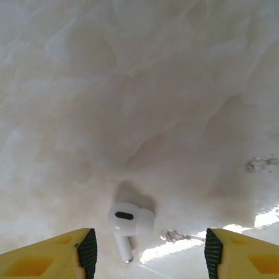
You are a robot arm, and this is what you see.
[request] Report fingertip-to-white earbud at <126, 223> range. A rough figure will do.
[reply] 0.03 m
